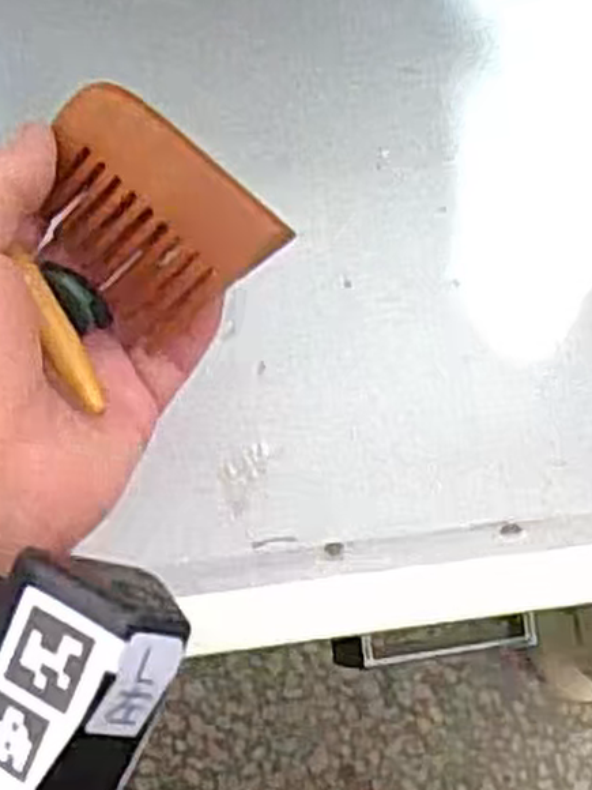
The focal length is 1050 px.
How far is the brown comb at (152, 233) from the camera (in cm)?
27.8
